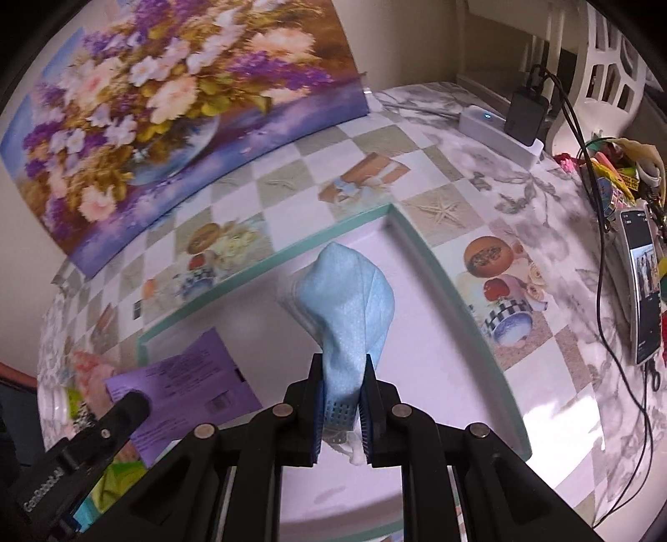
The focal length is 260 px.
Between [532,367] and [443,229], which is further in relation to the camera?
[443,229]

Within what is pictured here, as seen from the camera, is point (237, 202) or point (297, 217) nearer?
point (297, 217)

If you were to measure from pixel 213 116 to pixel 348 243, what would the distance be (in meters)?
0.256

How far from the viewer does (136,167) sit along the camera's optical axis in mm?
248

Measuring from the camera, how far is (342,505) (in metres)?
0.150

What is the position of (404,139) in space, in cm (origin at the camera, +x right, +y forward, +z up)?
(8.2, 27.0, 19.2)

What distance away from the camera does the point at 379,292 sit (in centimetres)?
12.1

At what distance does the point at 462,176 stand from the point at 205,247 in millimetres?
305

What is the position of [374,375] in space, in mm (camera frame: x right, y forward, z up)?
(15, 99, -33)

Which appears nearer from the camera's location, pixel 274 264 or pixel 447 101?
pixel 274 264

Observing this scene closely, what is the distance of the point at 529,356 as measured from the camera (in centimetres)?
16.4

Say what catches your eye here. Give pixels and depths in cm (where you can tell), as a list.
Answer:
- phone (642, 284)
- light blue face mask (345, 304): 10.7 cm
- black plug (520, 116): 18.3 cm

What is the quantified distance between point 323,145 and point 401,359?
272mm

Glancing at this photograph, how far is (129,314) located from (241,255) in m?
0.200

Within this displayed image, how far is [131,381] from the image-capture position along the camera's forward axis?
0.113 m

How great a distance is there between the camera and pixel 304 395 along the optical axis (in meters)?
0.089

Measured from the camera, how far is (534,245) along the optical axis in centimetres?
19.5

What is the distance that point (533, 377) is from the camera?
157 mm
